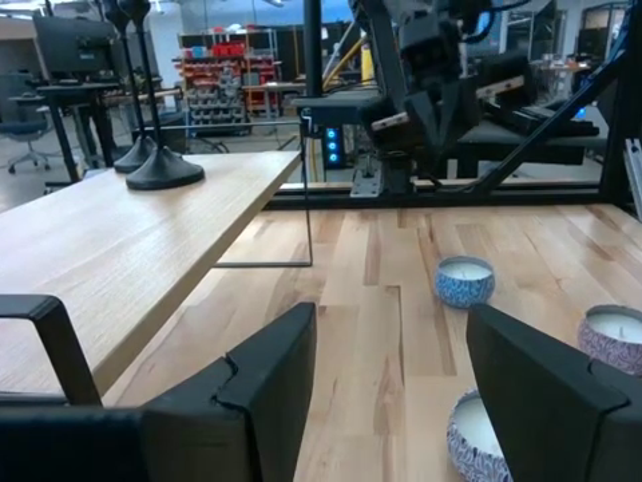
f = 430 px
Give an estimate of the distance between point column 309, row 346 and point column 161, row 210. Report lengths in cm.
around 28.1 centimetres
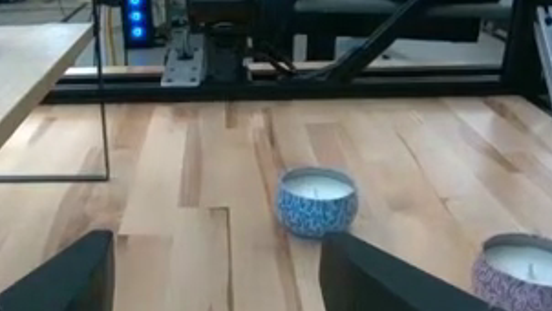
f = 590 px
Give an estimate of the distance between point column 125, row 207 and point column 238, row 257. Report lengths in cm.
around 12.6 centimetres
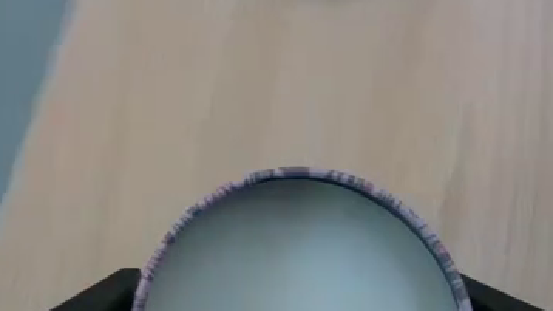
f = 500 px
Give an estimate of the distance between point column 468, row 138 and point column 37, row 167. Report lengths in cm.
around 15.3 centimetres
